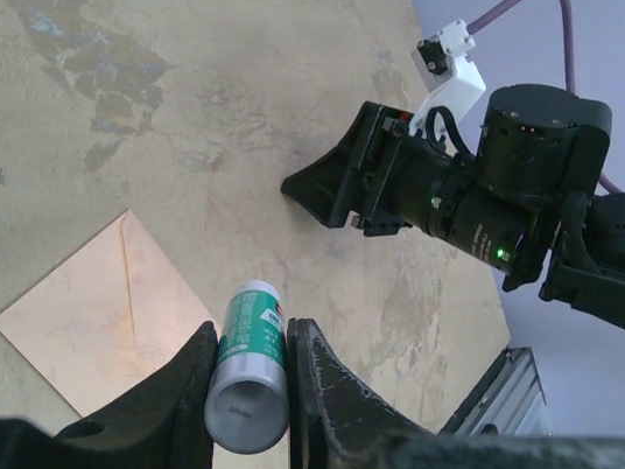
Can you tell if the green-and-white glue stick at pixel (251,364) is more than 0.2 m away from the camera?
=> No.
Is the separation between the spot at pixel (167,205) and the camera under 0.7 m?
=> Yes.
How much depth separates the spot at pixel (137,230) from the spot at pixel (265,123) (m)?
=> Roughly 0.122 m.
Tell me if the spot at pixel (209,273) is nearer to the camera than 0.53 m.
=> Yes.
From the camera, how far is the spot at pixel (215,41) (m)?
=> Roughly 0.429 m.
Distance of the spot at pixel (402,116) from the lens (m)?
=> Roughly 0.386 m.
